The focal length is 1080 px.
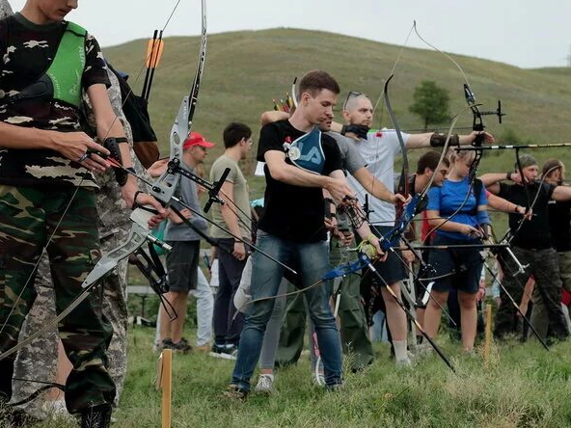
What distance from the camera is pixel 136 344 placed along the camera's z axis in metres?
10.9

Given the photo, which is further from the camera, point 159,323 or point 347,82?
point 347,82

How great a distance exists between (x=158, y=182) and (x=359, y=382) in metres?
2.38

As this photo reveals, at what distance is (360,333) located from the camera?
874cm

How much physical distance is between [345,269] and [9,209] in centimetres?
303

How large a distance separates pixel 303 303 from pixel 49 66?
456cm

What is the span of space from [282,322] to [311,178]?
1488mm

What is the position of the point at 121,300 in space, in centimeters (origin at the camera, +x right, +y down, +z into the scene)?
(-91, 48, 596)

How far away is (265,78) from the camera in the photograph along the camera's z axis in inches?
2876

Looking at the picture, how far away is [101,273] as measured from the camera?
189 inches

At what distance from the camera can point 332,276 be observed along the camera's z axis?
6.93m

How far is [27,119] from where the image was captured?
15.7 ft

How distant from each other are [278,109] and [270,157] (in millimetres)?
2656

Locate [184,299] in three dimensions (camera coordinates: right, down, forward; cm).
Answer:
(-95, 80, 1013)

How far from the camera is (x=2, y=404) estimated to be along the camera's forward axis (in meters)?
4.93

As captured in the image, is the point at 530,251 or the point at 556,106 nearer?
the point at 530,251

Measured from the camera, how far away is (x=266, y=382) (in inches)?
288

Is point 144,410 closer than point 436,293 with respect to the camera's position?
Yes

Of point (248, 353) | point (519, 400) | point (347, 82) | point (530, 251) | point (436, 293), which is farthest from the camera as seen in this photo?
point (347, 82)

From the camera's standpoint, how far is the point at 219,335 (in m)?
10.8

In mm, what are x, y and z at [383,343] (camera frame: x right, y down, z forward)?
(1037, 1374, 11421)

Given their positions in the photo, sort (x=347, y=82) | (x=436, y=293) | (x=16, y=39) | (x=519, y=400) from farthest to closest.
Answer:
(x=347, y=82), (x=436, y=293), (x=519, y=400), (x=16, y=39)

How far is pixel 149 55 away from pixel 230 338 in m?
4.97
